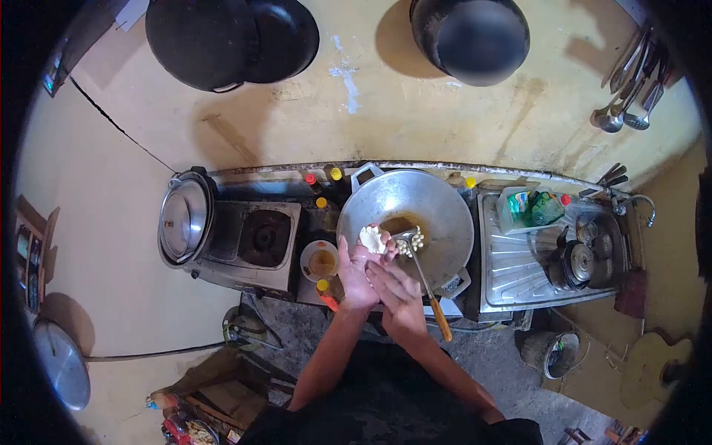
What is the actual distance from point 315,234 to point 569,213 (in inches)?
41.74

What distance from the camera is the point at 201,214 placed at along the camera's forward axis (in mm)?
701

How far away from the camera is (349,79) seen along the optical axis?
0.412m

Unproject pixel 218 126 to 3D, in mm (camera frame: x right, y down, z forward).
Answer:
(-448, -294, 541)

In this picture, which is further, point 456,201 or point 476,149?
point 456,201

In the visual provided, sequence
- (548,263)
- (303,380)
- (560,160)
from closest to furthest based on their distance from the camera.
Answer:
1. (303,380)
2. (560,160)
3. (548,263)

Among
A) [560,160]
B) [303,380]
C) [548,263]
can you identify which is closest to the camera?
[303,380]

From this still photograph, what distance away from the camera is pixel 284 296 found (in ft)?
2.514

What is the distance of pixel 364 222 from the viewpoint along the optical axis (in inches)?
28.74

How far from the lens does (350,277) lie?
1.208ft

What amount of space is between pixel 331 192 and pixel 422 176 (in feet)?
0.998

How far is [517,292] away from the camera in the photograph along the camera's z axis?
0.618 metres

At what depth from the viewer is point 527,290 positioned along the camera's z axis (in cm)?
61.3

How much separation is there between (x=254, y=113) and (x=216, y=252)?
60.6cm

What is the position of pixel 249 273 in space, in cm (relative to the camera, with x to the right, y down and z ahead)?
(-43.7, 18.6, 77.0)

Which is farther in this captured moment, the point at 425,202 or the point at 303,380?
the point at 425,202

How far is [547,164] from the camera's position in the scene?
0.549 metres

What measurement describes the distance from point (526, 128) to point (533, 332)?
4.325 ft

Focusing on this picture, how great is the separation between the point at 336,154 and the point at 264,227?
40.4 cm

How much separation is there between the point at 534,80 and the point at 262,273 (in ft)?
3.245

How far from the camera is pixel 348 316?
1.195 feet

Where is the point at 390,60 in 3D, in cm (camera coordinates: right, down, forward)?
(4.8, -31.4, 35.6)
